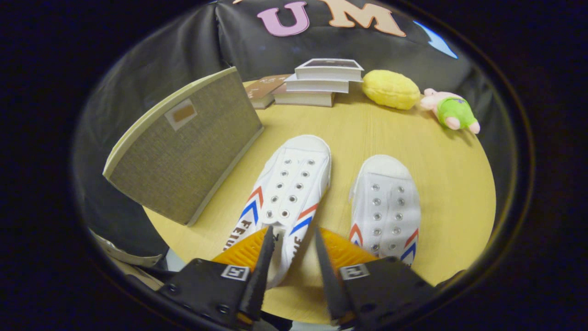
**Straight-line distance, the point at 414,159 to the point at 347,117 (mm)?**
180

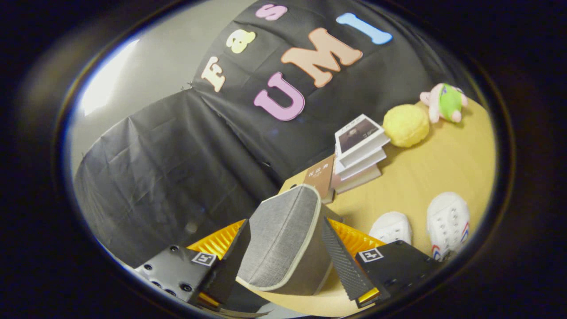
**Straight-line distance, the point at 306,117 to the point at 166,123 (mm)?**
1064

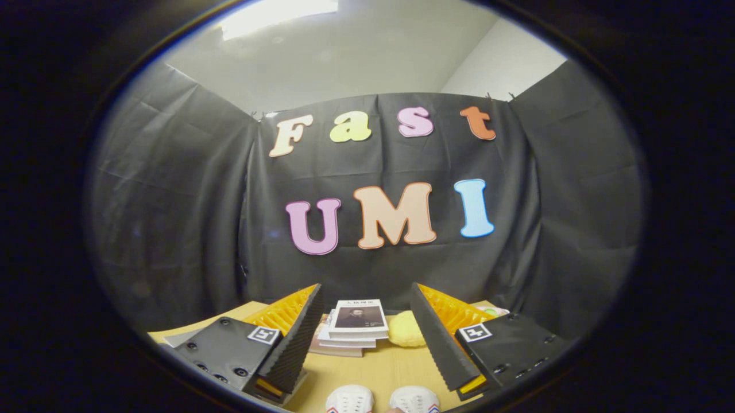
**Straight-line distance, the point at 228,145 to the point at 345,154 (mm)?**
781

